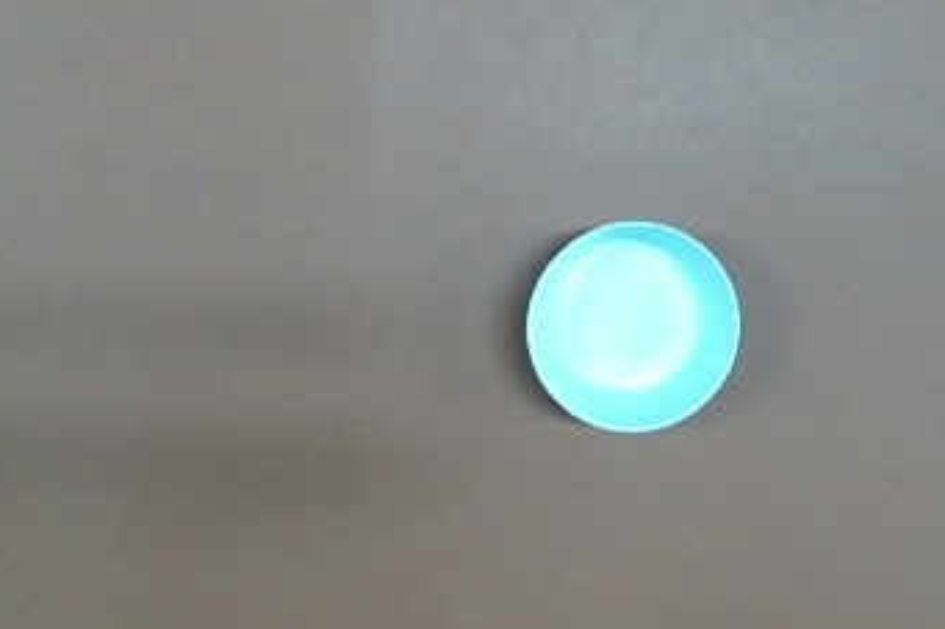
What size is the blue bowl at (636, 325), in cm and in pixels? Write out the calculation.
Real span ≈ 12.1 cm
Edges: (527, 326), (738, 326)
Apparent span = 738 − 527 = 211 px
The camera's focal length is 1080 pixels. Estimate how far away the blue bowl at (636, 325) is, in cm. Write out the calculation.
Depth = focal length × real span / apparent span = 1080 × 12.1 / 211 = 61.9 cm
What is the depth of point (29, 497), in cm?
66.5
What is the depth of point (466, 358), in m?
0.650
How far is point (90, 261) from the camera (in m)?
0.647
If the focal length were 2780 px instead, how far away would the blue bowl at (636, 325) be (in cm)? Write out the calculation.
Depth = focal length × real span / apparent span = 2780 × 12.1 / 211 = 159.4 cm
